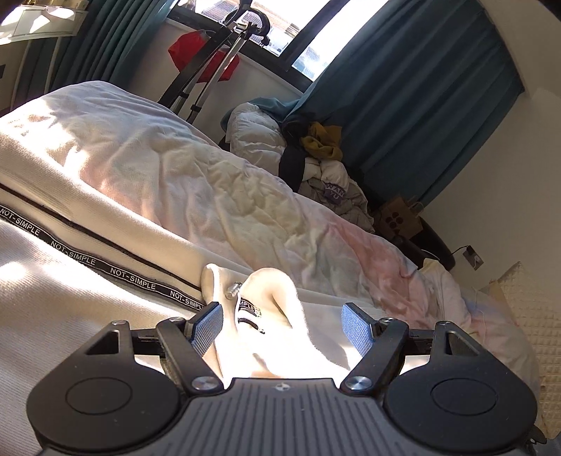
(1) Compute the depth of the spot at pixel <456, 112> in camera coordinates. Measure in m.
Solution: About 1.41 m from the camera.
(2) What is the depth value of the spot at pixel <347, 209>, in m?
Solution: Roughly 1.22 m.
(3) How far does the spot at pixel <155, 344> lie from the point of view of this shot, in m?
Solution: Around 0.09 m.
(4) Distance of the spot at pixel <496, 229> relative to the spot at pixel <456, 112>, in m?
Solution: I get 0.89 m.
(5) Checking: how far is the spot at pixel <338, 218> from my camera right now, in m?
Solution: 0.58 m.
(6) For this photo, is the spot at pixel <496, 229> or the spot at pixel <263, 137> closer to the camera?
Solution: That's the spot at pixel <263, 137>.
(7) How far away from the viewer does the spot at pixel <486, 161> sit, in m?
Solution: Somewhere near 1.53 m.
